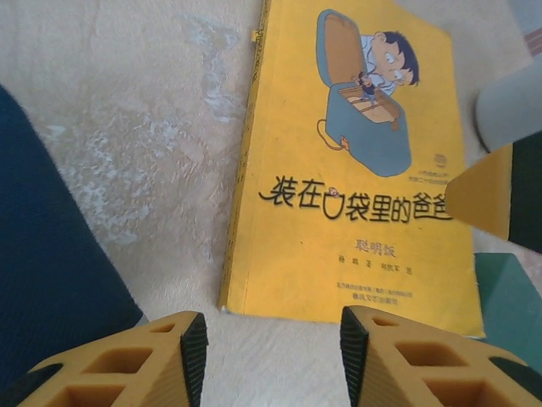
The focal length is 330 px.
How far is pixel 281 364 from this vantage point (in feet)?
0.500

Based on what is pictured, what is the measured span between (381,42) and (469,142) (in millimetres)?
120

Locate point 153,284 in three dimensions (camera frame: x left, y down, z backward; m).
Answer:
(0.046, 0.033, -0.133)

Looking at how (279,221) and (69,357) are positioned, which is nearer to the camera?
(69,357)

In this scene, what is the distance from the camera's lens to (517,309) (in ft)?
0.668

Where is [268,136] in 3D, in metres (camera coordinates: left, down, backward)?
(-0.001, -0.031, -0.158)

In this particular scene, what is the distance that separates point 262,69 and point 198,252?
0.094 metres

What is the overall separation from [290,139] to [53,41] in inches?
4.25

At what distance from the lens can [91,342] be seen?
0.242ft

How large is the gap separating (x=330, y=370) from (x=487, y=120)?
0.758 feet

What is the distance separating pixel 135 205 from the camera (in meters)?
0.135

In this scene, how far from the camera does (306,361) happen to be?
159mm

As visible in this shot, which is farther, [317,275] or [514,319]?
[514,319]

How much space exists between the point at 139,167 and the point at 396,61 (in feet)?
0.567

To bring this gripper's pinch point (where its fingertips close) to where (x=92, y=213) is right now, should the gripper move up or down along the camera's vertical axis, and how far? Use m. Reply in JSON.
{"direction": "up", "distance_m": 0.030}

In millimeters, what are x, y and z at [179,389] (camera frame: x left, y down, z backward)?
(20, 41, -72)

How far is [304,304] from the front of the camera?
0.147 m

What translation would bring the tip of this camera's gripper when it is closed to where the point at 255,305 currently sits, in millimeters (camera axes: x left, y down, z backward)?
(6, 9, -43)

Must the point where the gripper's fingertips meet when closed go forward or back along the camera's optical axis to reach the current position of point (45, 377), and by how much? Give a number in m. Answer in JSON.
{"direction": "back", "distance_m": 0.034}

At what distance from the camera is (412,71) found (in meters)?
0.216

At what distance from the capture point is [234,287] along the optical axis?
0.443ft

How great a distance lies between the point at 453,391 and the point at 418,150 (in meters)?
0.171

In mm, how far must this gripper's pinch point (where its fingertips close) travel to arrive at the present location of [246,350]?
62

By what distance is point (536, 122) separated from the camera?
0.237 metres

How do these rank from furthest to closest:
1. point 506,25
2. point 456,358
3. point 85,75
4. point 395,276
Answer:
point 506,25 → point 395,276 → point 85,75 → point 456,358

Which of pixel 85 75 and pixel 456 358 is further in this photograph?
pixel 85 75

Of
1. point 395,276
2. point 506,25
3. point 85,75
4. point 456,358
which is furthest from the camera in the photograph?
point 506,25
